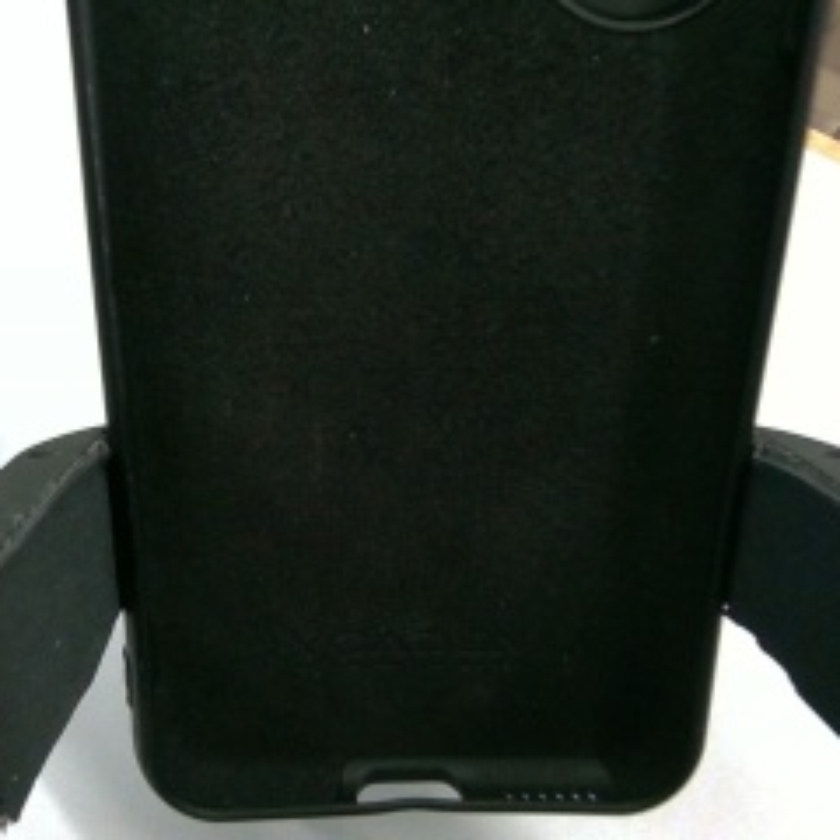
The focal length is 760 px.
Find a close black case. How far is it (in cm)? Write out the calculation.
Location: (439, 197)
Endpoints: (110, 409), (750, 409)
Size in the image = 750 - 110 = 640 px
Real size ≈ 7.3 cm
Depth = focal length × real size / size in the image = 760 × 7.3 / 640 = 8.7 cm
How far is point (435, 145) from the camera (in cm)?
8.1
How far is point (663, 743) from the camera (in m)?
0.093
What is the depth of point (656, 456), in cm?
8.9
